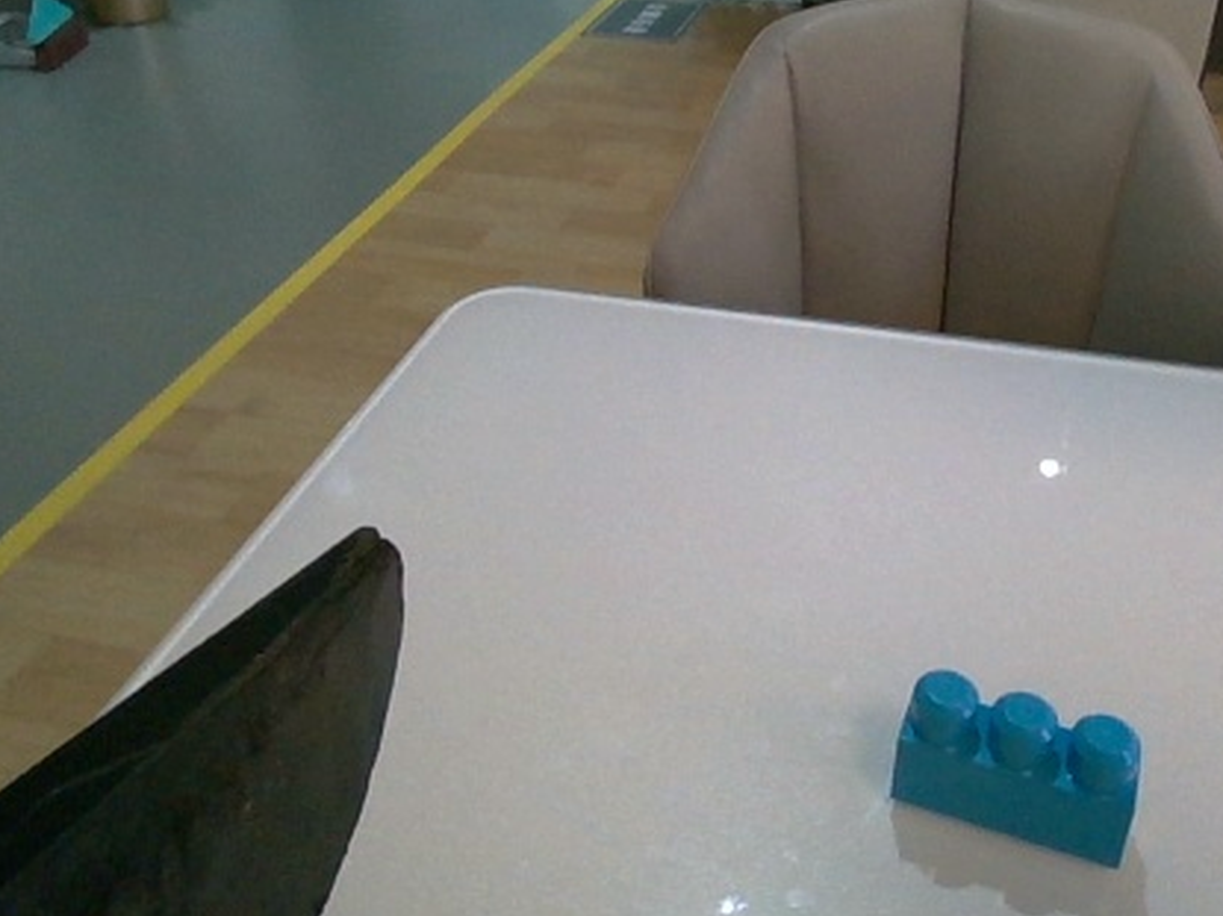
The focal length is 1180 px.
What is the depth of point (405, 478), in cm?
68.1
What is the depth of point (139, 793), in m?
0.068
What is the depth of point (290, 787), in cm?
8.1
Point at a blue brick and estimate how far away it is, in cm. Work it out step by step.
Location: (985, 764)
Endpoints: (904, 728), (1135, 798)
Apparent size = √((1135 − 904)² + (798 − 728)²) = 241 px
Physical size ≈ 9.0 cm
Depth = focal length × physical size ÷ apparent size = 1180 × 9.0 ÷ 241 = 44.1 cm
